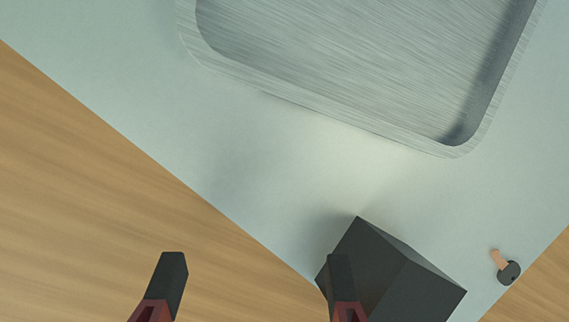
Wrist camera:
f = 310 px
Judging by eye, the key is 23.1 cm from the camera.
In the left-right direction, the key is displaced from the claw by 17.7 cm to the right.
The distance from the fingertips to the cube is 6.3 cm.
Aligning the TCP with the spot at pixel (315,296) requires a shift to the right.
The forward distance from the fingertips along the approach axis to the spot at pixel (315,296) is 2.8 cm.
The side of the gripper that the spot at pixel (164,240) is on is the left.
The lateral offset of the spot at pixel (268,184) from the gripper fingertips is 0.3 cm to the right.
